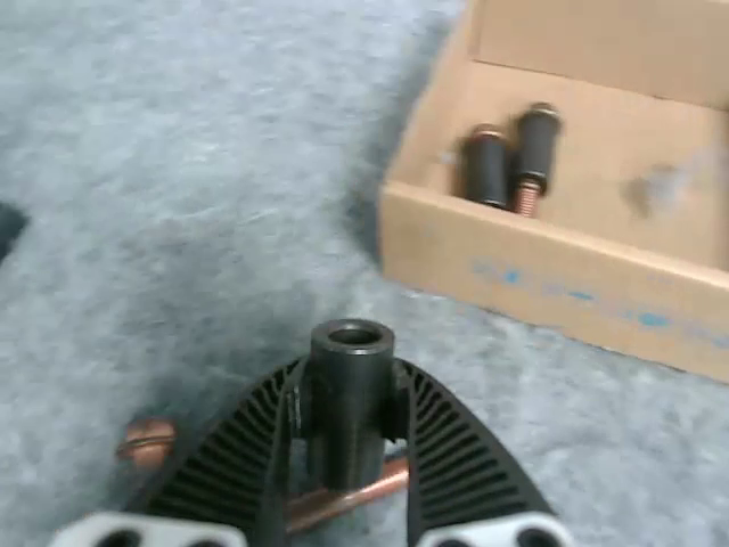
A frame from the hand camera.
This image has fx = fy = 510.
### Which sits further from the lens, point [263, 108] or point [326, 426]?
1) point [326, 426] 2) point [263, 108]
2

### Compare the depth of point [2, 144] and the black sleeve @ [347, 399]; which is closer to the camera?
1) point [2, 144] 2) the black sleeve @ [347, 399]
2

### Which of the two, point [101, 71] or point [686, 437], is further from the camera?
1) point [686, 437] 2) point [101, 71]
2

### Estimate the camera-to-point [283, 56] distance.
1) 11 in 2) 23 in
1

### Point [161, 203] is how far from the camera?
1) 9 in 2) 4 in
1

